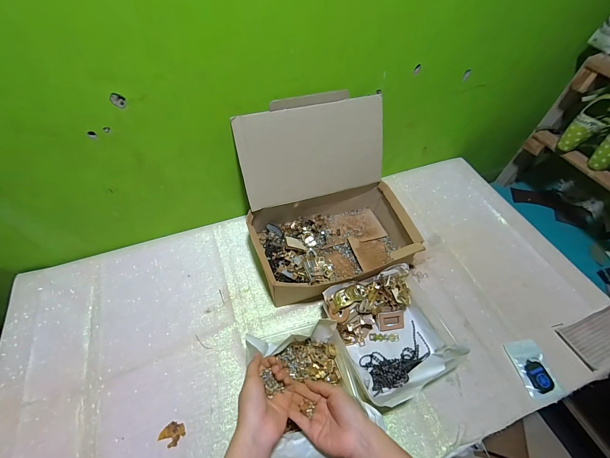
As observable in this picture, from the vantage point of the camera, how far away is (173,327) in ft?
1.837

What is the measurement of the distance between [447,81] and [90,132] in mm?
732

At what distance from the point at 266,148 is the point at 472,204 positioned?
0.577 metres

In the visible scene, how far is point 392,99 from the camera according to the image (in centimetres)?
63.5

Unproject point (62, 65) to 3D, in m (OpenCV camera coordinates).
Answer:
(-0.329, -0.221, 0.378)

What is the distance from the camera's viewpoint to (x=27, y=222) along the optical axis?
1.730 ft

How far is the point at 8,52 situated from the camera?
13.79 inches

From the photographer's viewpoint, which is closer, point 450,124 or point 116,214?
point 116,214

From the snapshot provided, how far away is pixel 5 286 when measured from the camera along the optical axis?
59.7cm

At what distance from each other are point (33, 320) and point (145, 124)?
44.8 cm

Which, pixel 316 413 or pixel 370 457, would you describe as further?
pixel 316 413

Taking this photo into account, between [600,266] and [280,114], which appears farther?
[600,266]

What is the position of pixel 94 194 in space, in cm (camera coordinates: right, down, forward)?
(-40.1, -6.6, 53.2)

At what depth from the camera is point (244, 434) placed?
13.10 inches

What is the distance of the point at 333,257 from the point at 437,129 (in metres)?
0.471

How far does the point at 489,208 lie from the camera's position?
0.746 meters

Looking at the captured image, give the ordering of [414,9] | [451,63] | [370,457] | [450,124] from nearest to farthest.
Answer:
[370,457] < [414,9] < [451,63] < [450,124]

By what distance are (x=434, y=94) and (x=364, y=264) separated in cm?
44.4

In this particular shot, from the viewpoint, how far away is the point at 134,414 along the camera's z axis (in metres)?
0.476

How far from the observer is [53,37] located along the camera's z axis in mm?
356

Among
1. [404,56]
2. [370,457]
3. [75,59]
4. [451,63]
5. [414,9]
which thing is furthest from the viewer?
[451,63]

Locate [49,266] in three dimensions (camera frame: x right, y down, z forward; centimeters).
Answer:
(-57.5, 8.5, 62.7)

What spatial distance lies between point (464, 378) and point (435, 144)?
0.613m
